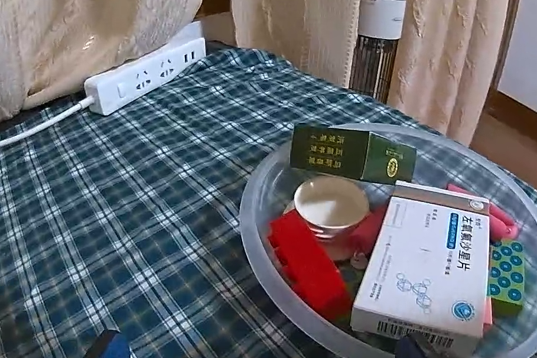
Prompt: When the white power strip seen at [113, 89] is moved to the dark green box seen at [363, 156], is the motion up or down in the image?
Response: down

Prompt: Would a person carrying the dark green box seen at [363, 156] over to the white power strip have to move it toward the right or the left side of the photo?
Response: left

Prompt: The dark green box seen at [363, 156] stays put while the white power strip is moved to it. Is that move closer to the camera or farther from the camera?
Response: closer

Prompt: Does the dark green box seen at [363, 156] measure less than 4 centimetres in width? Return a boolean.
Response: True

